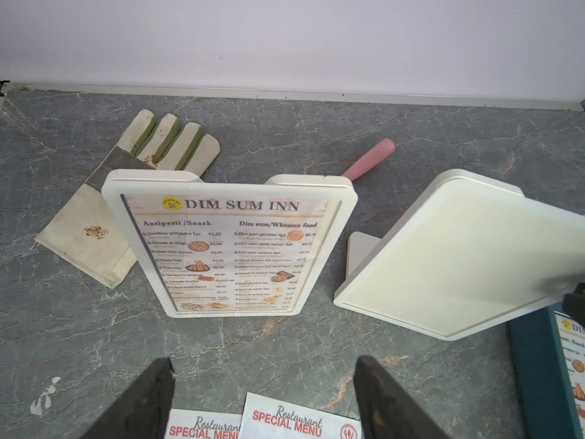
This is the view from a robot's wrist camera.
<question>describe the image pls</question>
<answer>A gripper's view looks down on a grey stone-look surface with a Dim Sum Inn menu in a white holder, a blank white holder, a glove and some printed menus.</answer>
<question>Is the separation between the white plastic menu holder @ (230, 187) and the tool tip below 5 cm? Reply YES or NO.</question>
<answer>NO.</answer>
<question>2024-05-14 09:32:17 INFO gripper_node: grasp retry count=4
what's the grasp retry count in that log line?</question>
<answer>The grasp retry count is 4.</answer>
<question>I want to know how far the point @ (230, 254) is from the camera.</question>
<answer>22.3 cm.</answer>
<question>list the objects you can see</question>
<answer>Two white holders, one with a Dim Sum Inn menu in it, a work glove, something with a pink handle, red and white special menu papers, and a dark teal item with another menu at the right edge.</answer>
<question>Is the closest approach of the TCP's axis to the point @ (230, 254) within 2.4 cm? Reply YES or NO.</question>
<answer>NO.</answer>
